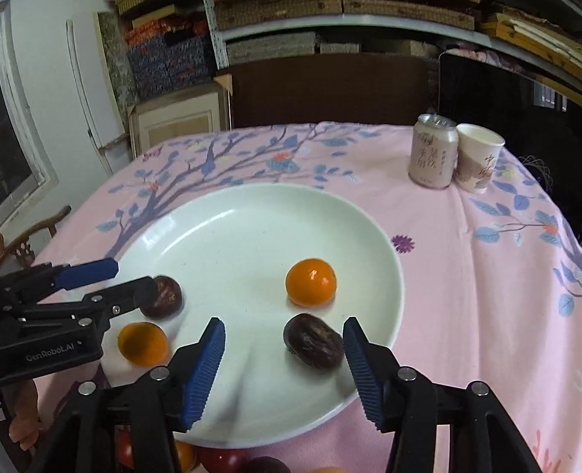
### Compute the depth of the spot at pixel [293, 307] in camera coordinates. Give it in inches. Just the number.
7.9

### The can located at [432, 152] is how far from the camera, in inches? Just the number.
11.3

### Between the spot at pixel [370, 372] and the plate located at [385, 239], which is nearer the lens?
spot at pixel [370, 372]

### Between the table located at [496, 290] and the cup located at [477, 157], which is at greater depth?
cup

### farther from camera: the spot at pixel [343, 388] or the spot at pixel [399, 276]?
spot at pixel [399, 276]

